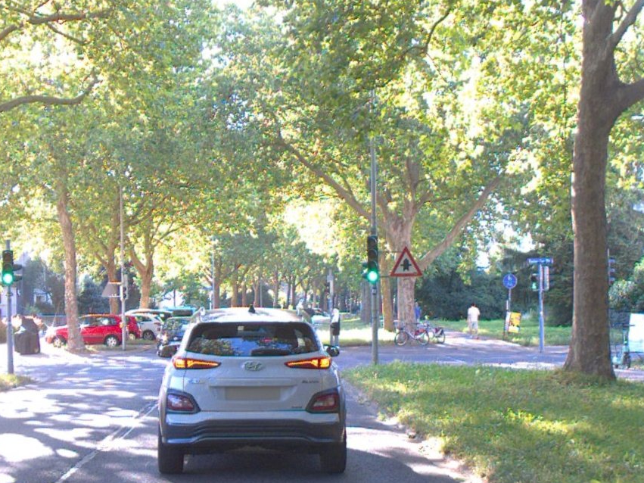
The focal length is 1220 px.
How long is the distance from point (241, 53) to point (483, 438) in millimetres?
34736

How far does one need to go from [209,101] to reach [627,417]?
1386 inches

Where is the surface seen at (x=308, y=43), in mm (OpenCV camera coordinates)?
(-305, -4030, 26402)

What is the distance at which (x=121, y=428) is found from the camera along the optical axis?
55.0ft

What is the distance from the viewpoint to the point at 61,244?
63569 millimetres

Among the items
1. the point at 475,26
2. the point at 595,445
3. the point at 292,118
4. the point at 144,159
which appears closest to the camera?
the point at 595,445

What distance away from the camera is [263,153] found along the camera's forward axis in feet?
156

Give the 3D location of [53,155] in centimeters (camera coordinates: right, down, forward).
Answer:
(-1042, -318, 4719)

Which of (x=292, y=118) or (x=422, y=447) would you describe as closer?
(x=422, y=447)

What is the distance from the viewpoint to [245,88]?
45.7 metres

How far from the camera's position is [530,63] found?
27242mm

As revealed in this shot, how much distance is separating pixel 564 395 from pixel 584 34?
250 inches

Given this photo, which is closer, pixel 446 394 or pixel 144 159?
pixel 446 394

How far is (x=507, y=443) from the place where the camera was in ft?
40.4

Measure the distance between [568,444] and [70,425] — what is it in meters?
8.13

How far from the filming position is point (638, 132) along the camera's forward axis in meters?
27.5

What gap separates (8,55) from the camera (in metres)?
35.2

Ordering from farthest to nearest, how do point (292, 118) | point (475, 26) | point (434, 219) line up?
point (434, 219) → point (292, 118) → point (475, 26)

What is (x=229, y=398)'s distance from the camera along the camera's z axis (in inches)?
431

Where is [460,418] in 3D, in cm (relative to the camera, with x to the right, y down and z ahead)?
(174, 213, 1547)

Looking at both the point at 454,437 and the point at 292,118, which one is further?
the point at 292,118

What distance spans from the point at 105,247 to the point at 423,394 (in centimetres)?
4521

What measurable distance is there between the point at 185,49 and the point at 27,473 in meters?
20.5
